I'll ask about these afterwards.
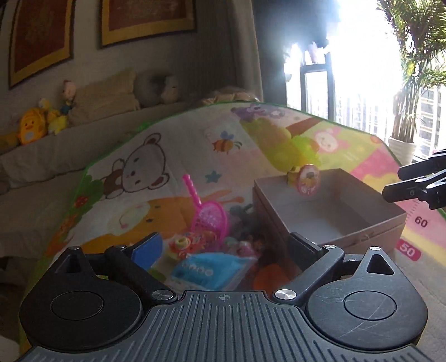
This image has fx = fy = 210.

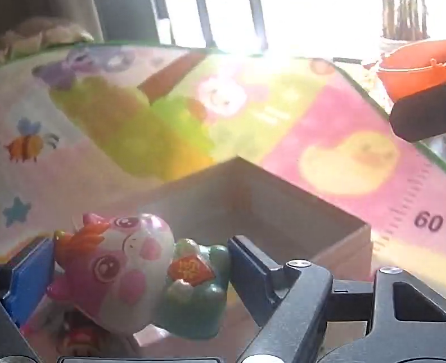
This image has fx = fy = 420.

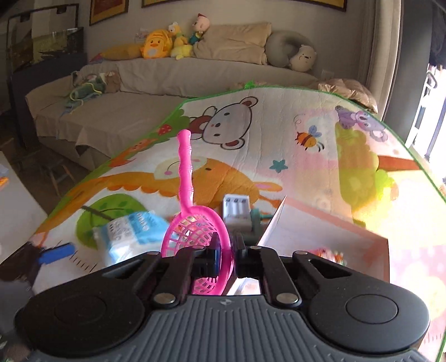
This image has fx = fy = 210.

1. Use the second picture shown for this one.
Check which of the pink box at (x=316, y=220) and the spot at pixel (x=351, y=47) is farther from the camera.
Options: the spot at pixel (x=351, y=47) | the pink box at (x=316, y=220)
the spot at pixel (x=351, y=47)
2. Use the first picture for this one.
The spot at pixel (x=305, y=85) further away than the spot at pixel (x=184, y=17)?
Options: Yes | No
Yes
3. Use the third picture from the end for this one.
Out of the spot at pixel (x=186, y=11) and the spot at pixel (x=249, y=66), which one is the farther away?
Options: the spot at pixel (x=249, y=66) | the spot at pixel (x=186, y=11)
the spot at pixel (x=186, y=11)
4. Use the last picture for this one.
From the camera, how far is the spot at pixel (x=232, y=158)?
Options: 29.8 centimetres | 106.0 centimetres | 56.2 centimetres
56.2 centimetres
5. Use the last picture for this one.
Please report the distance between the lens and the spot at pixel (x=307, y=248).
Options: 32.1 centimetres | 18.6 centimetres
32.1 centimetres
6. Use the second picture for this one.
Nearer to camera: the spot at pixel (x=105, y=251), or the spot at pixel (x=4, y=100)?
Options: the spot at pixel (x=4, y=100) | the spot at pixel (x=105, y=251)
the spot at pixel (x=105, y=251)
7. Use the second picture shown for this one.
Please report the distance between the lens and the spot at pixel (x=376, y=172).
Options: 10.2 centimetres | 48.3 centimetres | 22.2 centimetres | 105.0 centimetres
48.3 centimetres
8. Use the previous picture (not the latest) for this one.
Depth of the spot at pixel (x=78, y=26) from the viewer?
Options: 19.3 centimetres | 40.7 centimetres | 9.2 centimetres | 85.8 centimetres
85.8 centimetres
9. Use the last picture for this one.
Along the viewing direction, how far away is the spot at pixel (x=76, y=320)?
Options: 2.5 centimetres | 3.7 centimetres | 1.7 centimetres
3.7 centimetres
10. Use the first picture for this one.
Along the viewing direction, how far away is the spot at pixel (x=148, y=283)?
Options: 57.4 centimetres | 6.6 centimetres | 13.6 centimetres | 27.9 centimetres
6.6 centimetres
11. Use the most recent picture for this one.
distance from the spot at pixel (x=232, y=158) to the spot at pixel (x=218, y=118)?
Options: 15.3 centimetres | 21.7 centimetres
21.7 centimetres
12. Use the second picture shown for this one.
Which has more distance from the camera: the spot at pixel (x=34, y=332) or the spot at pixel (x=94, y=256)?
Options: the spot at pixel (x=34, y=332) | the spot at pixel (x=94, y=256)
the spot at pixel (x=34, y=332)
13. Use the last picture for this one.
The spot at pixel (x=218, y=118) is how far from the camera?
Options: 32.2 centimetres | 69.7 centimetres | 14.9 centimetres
69.7 centimetres
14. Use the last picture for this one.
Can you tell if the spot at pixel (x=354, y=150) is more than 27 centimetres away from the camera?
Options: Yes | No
Yes
